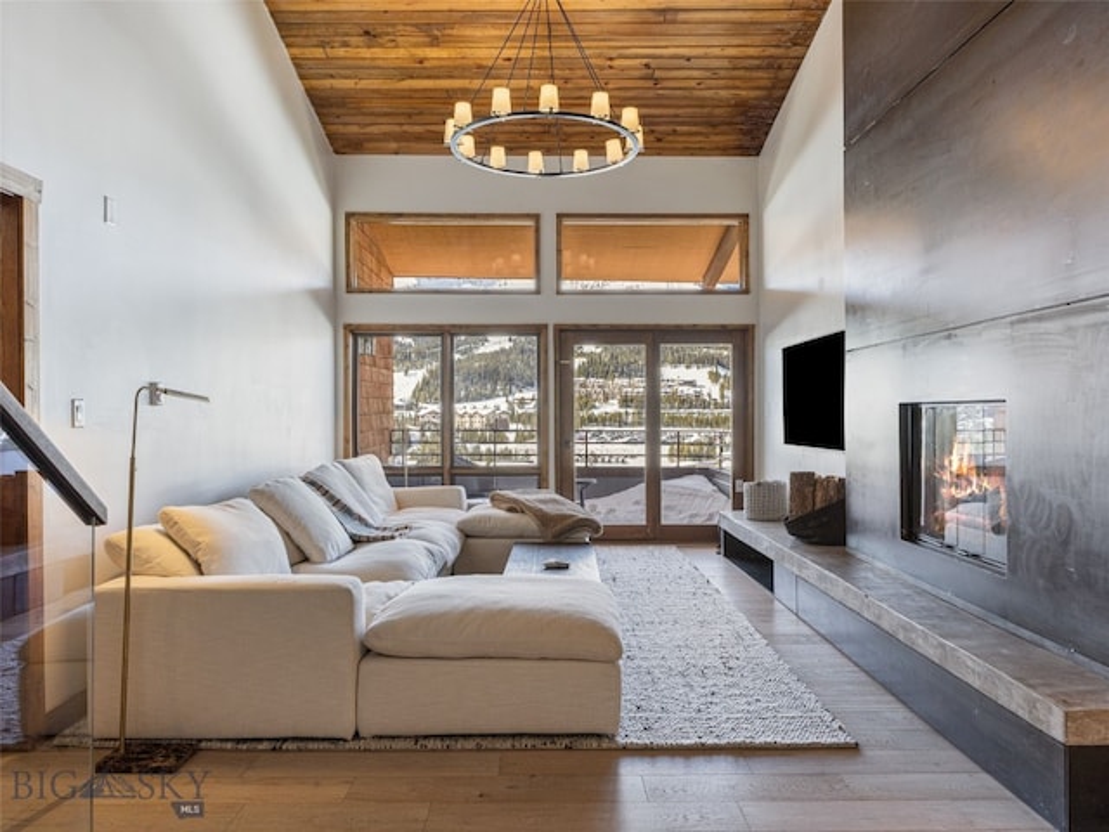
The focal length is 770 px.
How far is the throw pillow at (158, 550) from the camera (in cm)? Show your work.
Endpoints: (108, 557), (190, 557)
Real span ≈ 31.3 cm
Span in pixels = 190 - 108 = 82 px
Distance = focal length · real span / span in pixels = 770 · 31.3 / 82 = 293.9 cm
